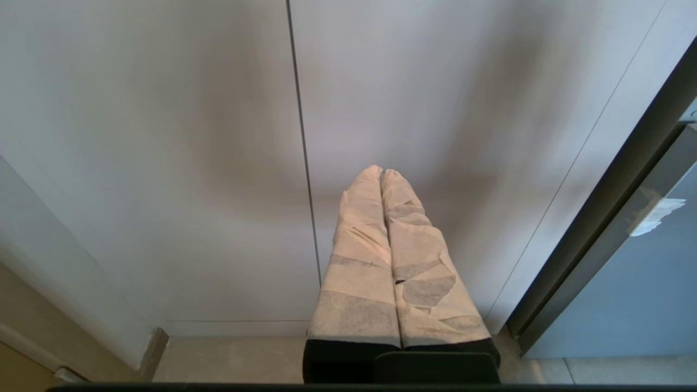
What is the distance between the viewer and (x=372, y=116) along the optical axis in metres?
0.540

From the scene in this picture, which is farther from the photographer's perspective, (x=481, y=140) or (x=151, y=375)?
(x=151, y=375)

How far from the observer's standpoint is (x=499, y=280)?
88.4 centimetres

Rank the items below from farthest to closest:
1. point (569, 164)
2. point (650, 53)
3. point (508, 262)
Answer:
point (508, 262)
point (569, 164)
point (650, 53)

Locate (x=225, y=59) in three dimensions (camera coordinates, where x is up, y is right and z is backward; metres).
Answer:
(0.181, -0.158, -0.471)

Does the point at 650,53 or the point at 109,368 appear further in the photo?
the point at 109,368

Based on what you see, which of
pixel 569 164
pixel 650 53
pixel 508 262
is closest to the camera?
pixel 650 53

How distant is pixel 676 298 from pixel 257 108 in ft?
3.187

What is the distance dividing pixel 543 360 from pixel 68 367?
1.176 meters

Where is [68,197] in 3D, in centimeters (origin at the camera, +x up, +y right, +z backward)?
(-0.1, -48.8, -63.4)

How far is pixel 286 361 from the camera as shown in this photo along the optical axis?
100.5cm

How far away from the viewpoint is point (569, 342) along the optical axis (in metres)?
0.952

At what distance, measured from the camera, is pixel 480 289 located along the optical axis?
0.912 meters

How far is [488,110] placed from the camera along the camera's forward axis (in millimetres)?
538

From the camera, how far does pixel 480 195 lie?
0.666m

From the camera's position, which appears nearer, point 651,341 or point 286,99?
point 286,99

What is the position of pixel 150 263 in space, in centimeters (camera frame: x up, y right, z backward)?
(-14.6, -42.8, -78.7)

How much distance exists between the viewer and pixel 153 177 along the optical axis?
2.002ft

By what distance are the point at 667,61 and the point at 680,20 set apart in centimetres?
5.7

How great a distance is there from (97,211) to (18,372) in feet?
0.973

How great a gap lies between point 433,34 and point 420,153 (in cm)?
19.2

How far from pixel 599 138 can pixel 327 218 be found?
48.4 cm

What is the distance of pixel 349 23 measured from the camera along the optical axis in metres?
0.444
